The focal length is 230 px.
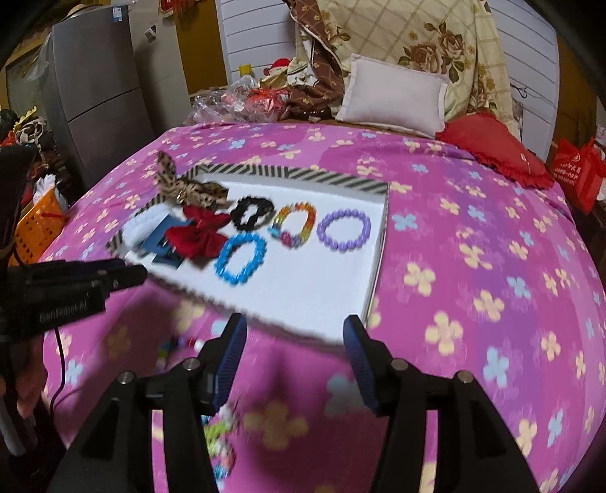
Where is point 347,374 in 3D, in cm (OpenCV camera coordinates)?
(4.3, 8.8, 15.9)

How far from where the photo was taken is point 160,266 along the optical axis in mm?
256

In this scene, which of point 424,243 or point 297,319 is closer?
point 297,319

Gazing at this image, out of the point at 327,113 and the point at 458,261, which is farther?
the point at 327,113

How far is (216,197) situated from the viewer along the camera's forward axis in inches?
12.28

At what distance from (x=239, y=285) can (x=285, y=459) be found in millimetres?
166

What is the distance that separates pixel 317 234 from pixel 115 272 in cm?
20.8

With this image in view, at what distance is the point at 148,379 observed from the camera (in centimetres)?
6.8

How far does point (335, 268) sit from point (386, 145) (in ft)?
1.100

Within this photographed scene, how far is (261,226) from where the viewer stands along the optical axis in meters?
0.286

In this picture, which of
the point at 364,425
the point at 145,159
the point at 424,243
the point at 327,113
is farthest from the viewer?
the point at 327,113

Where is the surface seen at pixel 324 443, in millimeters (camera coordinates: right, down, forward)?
(23, 129, 124)

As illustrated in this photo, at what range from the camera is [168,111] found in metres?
1.289

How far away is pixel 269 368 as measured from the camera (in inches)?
6.65

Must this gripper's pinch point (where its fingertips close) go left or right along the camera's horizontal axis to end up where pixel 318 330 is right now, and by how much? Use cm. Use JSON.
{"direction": "right", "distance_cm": 2.1}

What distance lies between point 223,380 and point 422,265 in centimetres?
22.6

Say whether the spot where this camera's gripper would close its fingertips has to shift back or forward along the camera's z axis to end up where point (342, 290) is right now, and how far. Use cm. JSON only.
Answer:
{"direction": "forward", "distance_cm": 8.2}

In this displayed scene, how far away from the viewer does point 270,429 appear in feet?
0.441

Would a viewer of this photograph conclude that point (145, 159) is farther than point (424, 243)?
Yes

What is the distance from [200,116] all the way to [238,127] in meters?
0.233

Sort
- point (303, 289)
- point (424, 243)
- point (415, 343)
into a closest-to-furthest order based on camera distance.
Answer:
point (415, 343), point (303, 289), point (424, 243)

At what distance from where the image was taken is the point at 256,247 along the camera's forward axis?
9.92 inches

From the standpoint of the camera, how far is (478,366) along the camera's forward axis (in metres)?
0.139

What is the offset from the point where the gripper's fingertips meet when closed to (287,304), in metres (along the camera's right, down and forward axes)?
(-0.006, 0.004, 0.079)

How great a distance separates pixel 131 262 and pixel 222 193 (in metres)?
0.165

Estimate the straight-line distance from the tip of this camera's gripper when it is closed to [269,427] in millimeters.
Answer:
87

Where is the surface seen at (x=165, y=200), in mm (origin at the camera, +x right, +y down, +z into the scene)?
(-205, -96, 327)
